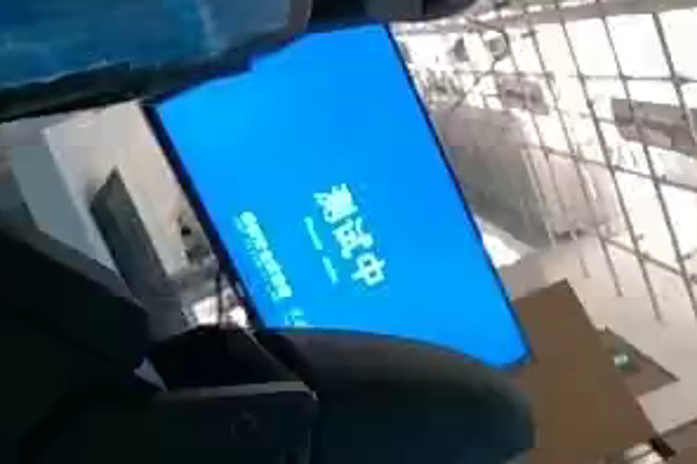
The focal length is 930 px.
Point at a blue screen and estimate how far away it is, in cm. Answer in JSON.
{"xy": [337, 210], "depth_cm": 127.2}
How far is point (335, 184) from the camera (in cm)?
126.7
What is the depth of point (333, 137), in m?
1.259
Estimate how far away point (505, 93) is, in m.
5.682
